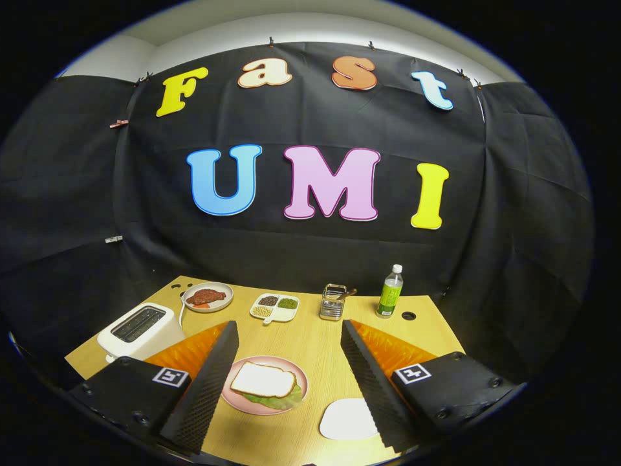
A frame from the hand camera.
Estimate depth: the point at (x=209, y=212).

80.0 centimeters

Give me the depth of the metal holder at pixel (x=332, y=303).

62.9 centimeters

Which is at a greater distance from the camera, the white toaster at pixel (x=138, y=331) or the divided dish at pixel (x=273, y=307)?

the divided dish

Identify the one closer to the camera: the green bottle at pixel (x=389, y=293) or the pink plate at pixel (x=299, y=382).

the pink plate

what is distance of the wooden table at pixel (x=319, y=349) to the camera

49.7 centimeters

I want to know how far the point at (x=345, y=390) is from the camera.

34.5 centimeters

